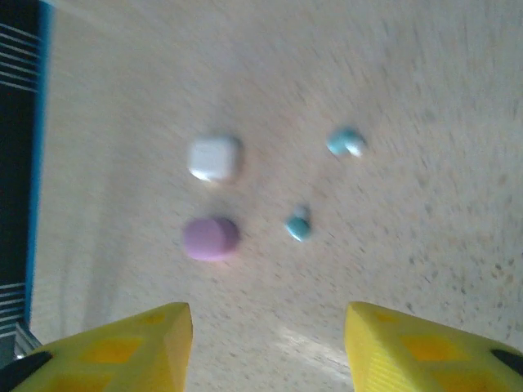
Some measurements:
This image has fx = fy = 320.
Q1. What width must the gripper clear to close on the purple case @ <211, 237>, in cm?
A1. My estimate is 4.1 centimetres.

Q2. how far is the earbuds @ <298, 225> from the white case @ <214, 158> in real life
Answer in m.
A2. The distance is about 0.107 metres.

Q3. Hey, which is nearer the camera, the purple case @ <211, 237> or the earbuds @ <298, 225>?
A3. The earbuds, I think.

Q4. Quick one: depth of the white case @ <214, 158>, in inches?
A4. I'd say 12.0 inches.

